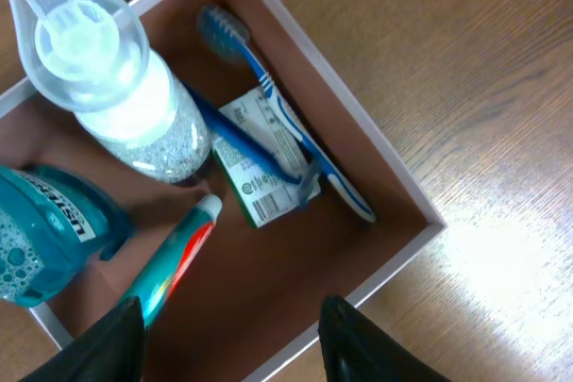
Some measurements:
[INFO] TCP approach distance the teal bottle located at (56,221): 6 centimetres
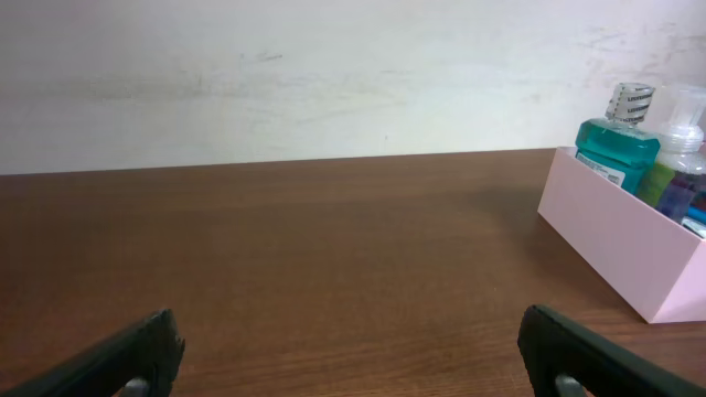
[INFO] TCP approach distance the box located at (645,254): 19 centimetres
